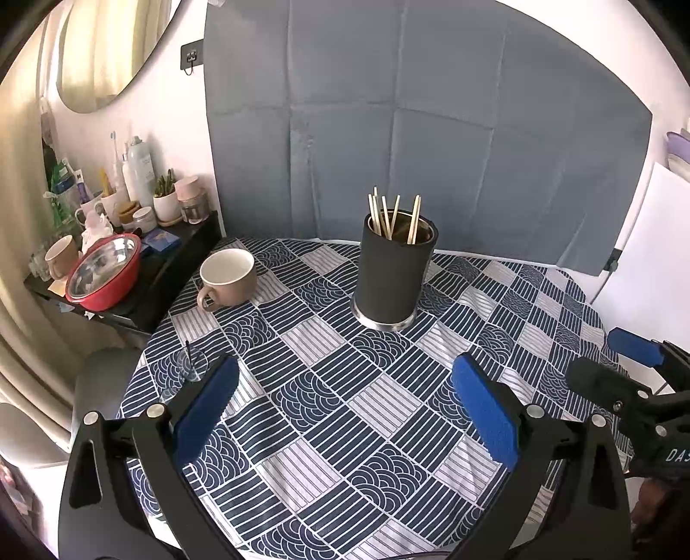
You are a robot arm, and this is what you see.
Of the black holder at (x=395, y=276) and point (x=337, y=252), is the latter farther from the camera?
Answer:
Yes.
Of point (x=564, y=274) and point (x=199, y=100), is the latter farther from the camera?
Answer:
No.
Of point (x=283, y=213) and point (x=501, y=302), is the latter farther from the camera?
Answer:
No.
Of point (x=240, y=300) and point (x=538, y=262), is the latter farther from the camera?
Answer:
Yes.
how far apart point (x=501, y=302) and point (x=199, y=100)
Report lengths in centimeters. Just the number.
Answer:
76.9
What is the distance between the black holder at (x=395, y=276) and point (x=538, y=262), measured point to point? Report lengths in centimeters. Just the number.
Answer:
53.2
